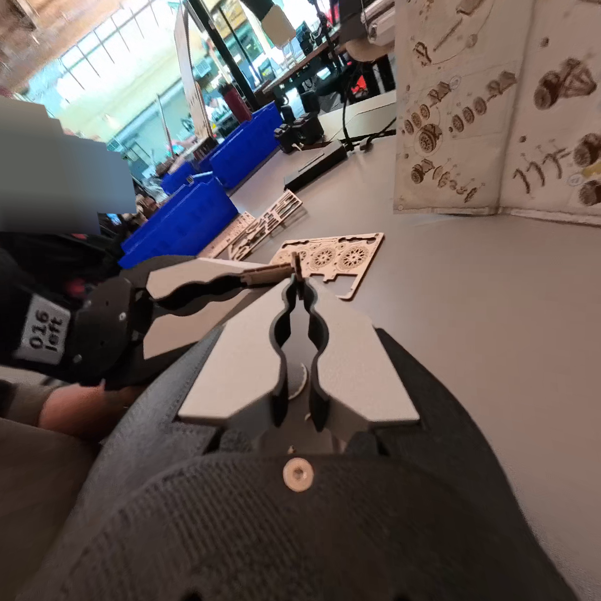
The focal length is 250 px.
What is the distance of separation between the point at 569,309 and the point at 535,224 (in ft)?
0.254

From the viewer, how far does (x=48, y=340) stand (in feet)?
0.534

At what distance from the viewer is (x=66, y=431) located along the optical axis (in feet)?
0.922

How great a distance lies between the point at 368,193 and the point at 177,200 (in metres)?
0.592

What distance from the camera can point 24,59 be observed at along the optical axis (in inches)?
153.91

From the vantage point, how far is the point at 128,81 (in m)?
4.637

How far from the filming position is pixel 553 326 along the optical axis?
145 mm

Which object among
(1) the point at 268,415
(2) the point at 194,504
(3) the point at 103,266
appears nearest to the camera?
(2) the point at 194,504

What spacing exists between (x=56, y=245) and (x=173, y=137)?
5.032 metres

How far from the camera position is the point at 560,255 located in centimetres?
16.6

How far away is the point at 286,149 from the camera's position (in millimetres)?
697

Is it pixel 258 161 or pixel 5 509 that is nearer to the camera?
pixel 5 509

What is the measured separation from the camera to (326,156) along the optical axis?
1.517 ft

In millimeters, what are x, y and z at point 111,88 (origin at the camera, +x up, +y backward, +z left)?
(3849, -4584, 3434)

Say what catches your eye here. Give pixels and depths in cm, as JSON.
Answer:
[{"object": "grey table", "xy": [471, 325], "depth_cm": 17.0}, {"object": "instruction sheet", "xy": [487, 114], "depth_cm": 18.5}, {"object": "pale wooden block", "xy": [269, 271], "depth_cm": 14.6}]

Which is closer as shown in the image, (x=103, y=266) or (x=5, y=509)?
(x=5, y=509)

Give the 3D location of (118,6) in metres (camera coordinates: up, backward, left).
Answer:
(4.919, -4.213, 3.047)

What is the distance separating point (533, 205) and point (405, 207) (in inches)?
3.83
